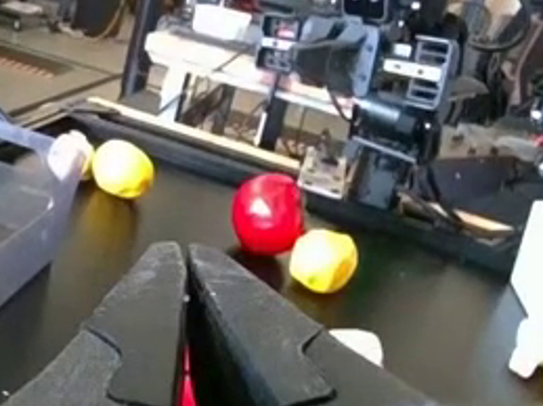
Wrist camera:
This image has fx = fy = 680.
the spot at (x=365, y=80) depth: 59 cm.
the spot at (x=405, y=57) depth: 58 cm.
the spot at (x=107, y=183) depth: 60 cm.
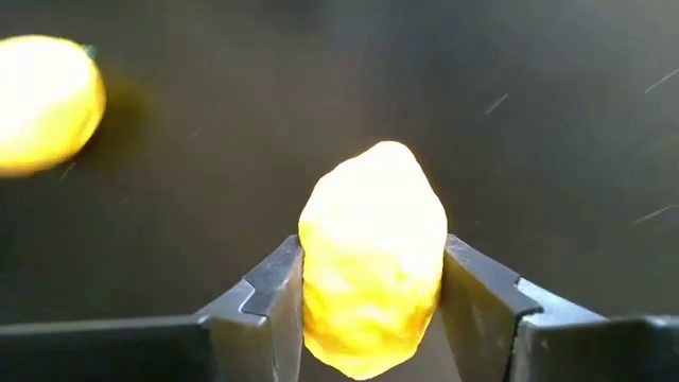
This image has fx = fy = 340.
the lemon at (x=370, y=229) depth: 9 cm.
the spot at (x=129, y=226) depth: 20 cm.
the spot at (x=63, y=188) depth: 20 cm.
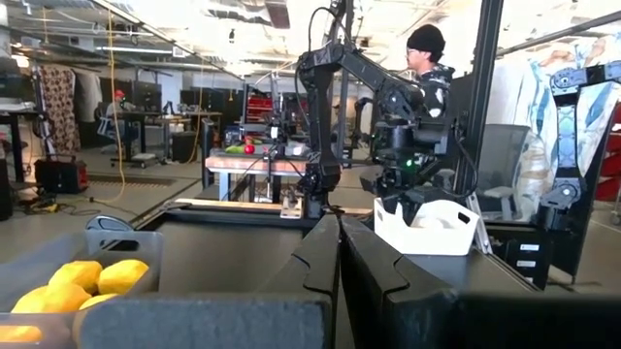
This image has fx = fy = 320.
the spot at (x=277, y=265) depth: 55 cm.
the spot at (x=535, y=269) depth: 76 cm.
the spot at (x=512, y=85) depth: 286 cm.
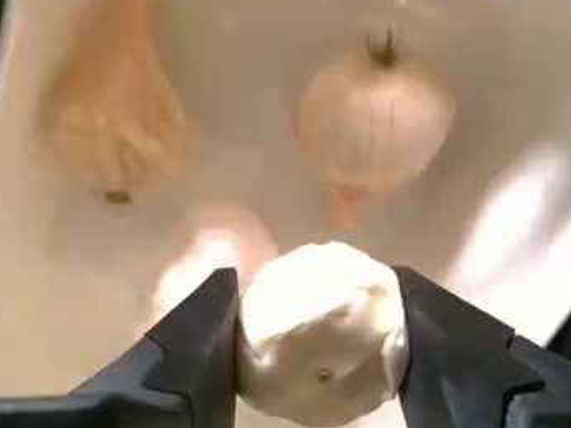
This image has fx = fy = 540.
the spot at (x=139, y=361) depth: 7 cm.
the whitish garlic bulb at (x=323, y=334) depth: 9 cm.
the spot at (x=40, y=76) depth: 14 cm.
